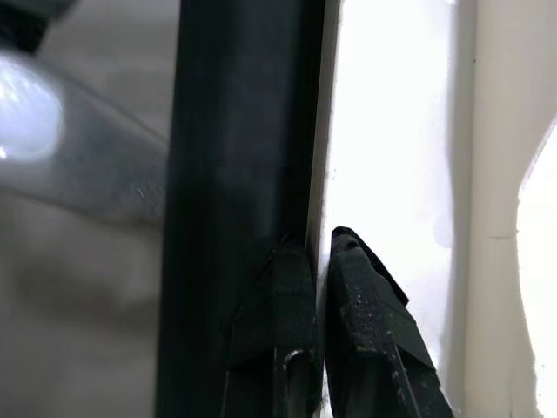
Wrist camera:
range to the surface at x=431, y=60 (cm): 14
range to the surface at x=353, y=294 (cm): 7
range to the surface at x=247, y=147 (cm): 14
